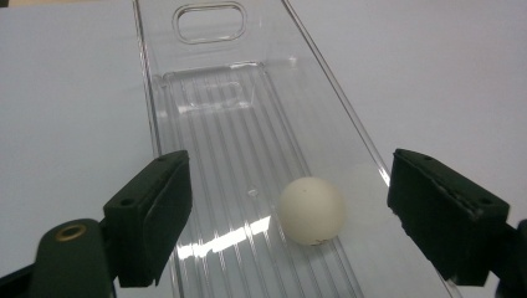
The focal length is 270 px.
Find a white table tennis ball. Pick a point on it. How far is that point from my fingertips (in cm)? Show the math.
Where the fingertips would meet: at (286, 167), depth ≈ 11.4 cm
White table tennis ball: at (312, 207), depth ≈ 14.8 cm
Forward = object depth - fingertip depth = 14.8 - 11.4 = 3.4 cm
Right of the fingertips ≈ 1.7 cm
Down from the fingertips ≈ 2.5 cm
Straight-line distance = √(forward² + right² + down²) = √(3.4² + 1.7² + 2.5²) = 4.5 cm
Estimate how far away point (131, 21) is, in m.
0.265
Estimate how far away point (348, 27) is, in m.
0.296
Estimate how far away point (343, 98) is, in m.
0.244
